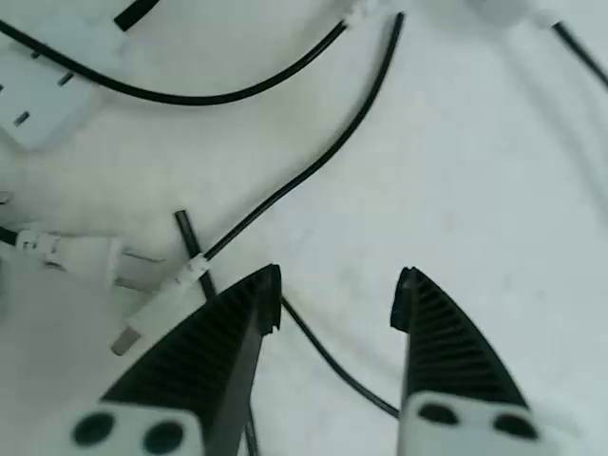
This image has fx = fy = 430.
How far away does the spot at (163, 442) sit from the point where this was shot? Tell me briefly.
The camera sees the spot at (163, 442) at a depth of 71 mm.

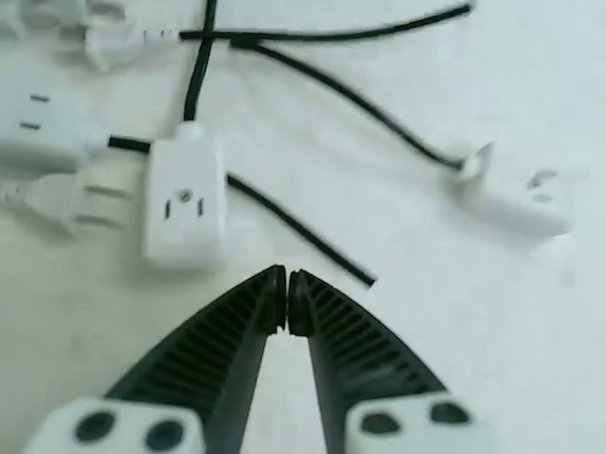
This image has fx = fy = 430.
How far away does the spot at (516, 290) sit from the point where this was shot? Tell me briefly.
The camera sees the spot at (516, 290) at a depth of 199 mm.

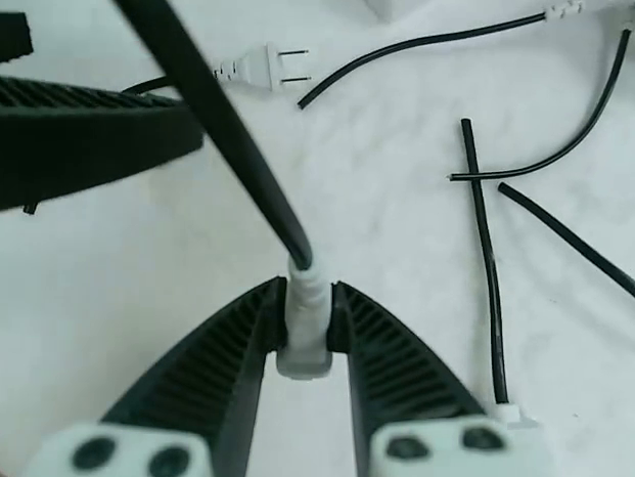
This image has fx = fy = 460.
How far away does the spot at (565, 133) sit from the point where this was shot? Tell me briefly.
The camera sees the spot at (565, 133) at a depth of 224 mm.

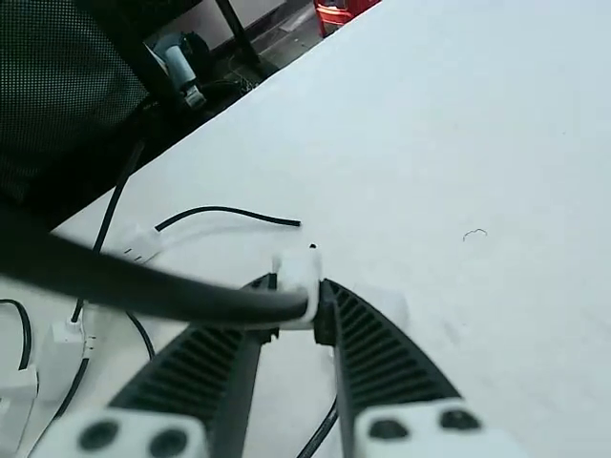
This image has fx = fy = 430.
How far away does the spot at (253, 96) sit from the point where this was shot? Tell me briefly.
The camera sees the spot at (253, 96) at a depth of 435 mm.

